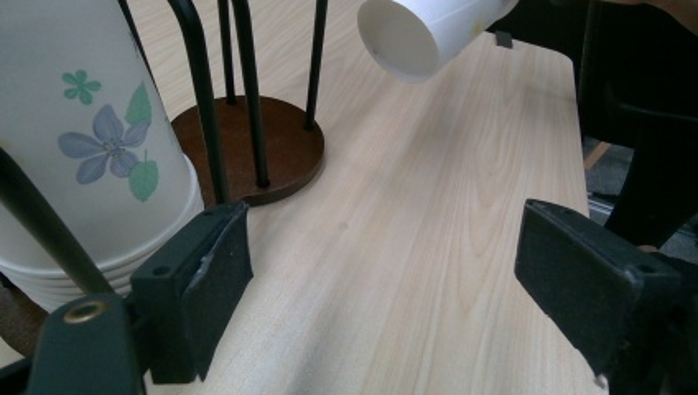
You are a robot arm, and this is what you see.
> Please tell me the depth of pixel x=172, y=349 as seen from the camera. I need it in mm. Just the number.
66
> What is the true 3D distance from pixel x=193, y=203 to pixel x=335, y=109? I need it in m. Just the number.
0.181
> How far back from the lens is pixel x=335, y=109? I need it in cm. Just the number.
30.0
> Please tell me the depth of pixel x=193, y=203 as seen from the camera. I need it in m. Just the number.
0.143
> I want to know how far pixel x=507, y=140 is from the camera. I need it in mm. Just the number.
299
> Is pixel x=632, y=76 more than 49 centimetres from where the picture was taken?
nope
